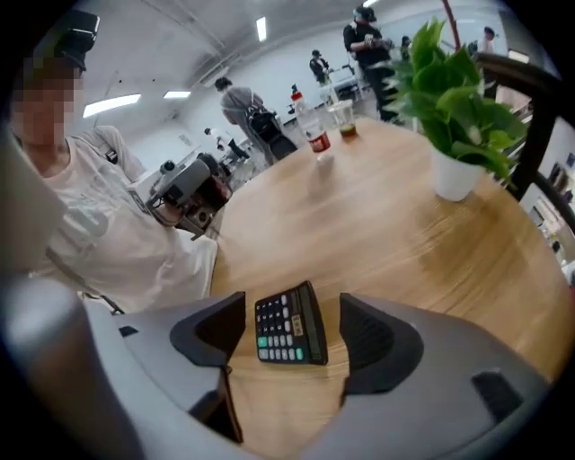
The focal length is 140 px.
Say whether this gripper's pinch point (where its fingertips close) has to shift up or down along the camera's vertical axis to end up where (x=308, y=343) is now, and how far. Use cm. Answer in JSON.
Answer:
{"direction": "down", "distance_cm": 11.3}

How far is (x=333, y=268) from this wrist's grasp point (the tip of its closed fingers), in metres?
0.15

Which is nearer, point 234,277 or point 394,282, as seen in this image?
point 394,282

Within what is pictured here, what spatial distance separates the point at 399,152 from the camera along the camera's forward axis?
284 millimetres

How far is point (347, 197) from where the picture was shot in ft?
0.97

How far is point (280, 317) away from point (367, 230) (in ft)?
0.72

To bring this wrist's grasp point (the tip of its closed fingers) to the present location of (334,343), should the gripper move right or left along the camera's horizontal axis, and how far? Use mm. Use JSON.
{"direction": "right", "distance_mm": 72}

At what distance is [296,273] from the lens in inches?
10.18

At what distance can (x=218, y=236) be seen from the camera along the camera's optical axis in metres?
0.51

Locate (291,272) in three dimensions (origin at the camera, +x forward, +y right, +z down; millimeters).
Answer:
(265, 1, 91)

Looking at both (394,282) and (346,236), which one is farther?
(346,236)

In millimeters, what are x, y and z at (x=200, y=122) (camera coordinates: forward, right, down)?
(3311, -2968, -3458)

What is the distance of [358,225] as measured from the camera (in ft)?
0.81

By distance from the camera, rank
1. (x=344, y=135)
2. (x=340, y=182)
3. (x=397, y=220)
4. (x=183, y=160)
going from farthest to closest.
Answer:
(x=183, y=160) → (x=344, y=135) → (x=340, y=182) → (x=397, y=220)

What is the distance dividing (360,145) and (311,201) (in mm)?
269

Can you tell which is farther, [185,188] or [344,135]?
[344,135]

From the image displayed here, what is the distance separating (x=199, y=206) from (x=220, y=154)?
5206mm

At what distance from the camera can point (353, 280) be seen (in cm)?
20.0

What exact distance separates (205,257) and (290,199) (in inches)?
13.41

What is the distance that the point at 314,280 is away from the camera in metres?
0.23

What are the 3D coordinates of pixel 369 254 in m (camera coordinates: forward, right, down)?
(0.208, 0.132, 0.046)

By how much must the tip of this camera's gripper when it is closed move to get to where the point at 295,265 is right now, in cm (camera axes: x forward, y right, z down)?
(16.4, 1.6, 2.4)

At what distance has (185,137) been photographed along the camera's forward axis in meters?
3.31

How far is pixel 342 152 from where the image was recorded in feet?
1.31

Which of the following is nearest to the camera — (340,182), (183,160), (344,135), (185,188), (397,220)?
(185,188)

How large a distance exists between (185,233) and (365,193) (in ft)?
1.76

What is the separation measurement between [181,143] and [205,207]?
17.018ft
